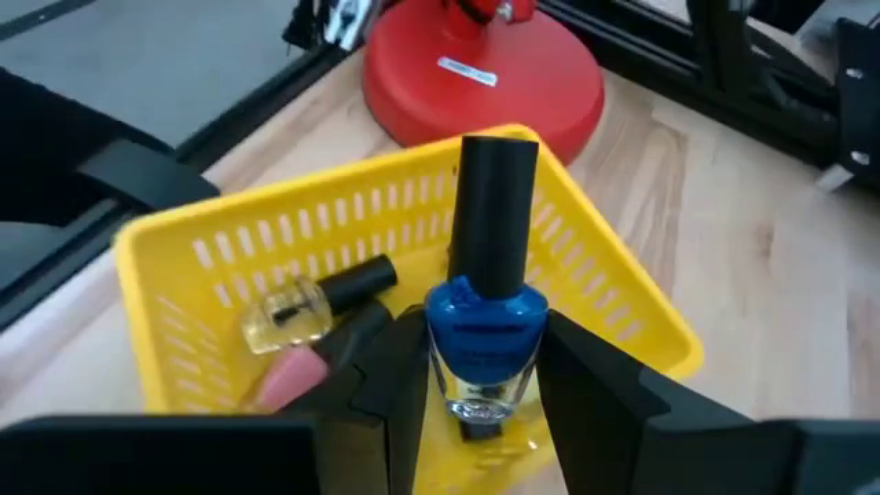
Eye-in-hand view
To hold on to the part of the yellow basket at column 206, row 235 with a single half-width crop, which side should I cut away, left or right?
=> right
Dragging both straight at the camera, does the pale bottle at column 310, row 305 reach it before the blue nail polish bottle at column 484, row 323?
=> no
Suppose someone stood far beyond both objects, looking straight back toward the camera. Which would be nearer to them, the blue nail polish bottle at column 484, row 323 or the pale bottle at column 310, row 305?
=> the pale bottle
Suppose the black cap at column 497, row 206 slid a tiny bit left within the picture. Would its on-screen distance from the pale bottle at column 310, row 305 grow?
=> no
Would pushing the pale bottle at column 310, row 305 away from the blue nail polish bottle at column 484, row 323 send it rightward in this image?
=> no
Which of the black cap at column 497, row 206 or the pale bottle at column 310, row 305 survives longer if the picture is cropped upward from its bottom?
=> the black cap
